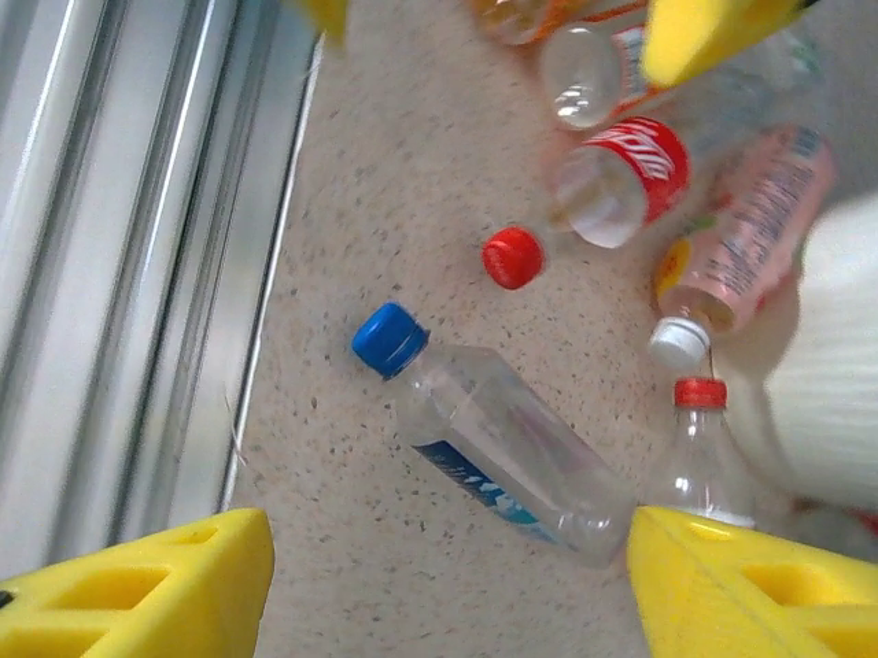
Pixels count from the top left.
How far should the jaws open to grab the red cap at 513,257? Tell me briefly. Probably around 2.9cm.
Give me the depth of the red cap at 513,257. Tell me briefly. The camera is 26.5cm from the red cap at 513,257.
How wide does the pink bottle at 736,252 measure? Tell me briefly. It measures about 6.2cm.
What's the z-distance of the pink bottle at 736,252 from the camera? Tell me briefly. Depth: 31.7cm.
